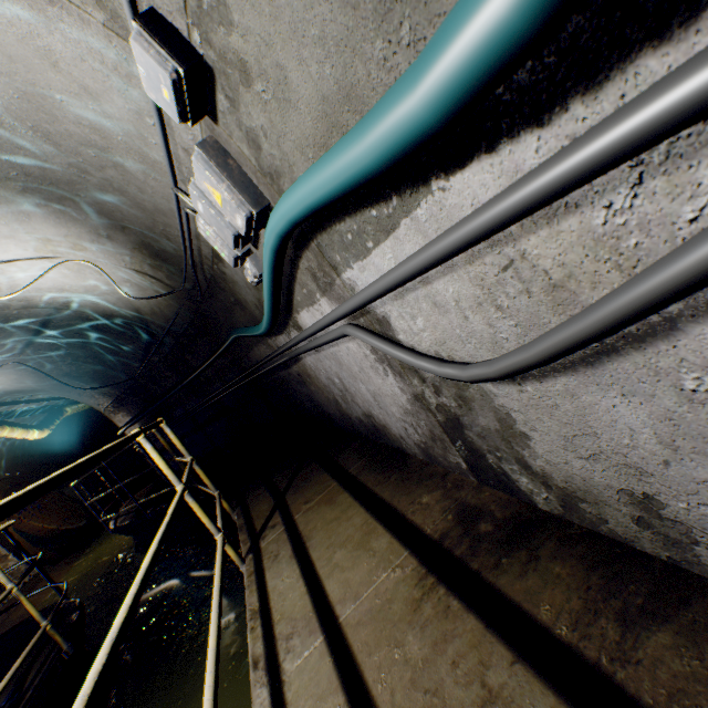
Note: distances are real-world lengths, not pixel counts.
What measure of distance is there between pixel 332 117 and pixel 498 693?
5.67 feet

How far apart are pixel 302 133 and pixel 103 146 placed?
82.6 inches

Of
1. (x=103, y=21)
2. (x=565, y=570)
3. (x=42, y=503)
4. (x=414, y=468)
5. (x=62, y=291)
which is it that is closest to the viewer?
(x=565, y=570)

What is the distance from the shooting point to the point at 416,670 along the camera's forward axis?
47.5 inches

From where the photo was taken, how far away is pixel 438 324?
1.27 m

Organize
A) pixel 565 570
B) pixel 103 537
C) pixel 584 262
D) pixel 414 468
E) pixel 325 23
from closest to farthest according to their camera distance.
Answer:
pixel 584 262 → pixel 325 23 → pixel 565 570 → pixel 414 468 → pixel 103 537

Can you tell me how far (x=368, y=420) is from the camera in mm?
2996

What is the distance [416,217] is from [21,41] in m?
2.23

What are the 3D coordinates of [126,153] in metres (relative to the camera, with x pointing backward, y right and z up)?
(-2.41, -1.55, 1.36)

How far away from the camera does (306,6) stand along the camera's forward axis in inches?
33.2

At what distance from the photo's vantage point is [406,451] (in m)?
2.63

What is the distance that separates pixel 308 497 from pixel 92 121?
119 inches

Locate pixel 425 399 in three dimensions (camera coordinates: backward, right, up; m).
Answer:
(-1.78, 0.36, -0.23)

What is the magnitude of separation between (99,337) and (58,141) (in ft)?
15.6

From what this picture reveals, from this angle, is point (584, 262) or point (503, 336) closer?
point (584, 262)

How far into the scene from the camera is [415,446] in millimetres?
2379

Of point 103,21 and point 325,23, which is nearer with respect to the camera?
point 325,23

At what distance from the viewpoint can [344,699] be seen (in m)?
1.27

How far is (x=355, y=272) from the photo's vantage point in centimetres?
154

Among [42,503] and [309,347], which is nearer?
[309,347]

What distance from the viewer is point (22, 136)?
2486 mm

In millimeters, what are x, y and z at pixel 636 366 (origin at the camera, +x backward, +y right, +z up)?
(-765, 611, -27)

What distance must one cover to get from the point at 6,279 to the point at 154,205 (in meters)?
3.09
